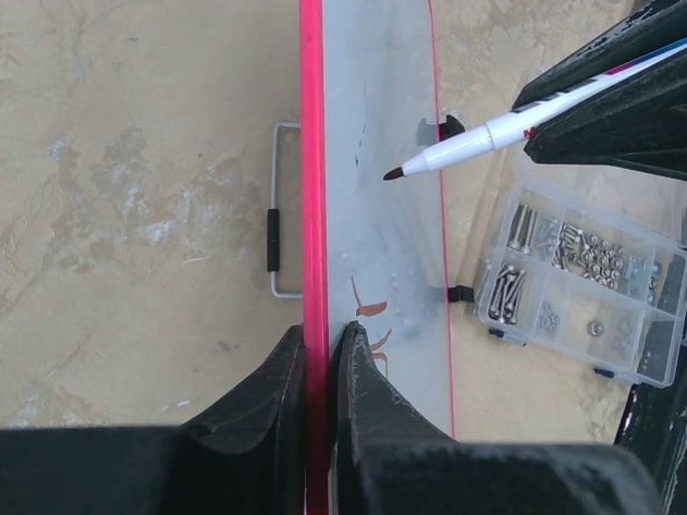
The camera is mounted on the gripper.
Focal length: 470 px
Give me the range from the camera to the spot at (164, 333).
approximately 37.1 cm
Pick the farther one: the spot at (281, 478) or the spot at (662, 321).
the spot at (662, 321)
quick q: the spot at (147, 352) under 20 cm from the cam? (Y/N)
N
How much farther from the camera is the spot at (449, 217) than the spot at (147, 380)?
approximately 7.0 cm
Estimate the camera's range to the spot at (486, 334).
approximately 42.6 cm
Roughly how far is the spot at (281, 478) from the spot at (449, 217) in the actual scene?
approximately 37.5 cm
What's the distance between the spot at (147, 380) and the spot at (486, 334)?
approximately 29.1 cm
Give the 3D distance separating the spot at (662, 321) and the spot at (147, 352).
approximately 45.8 cm
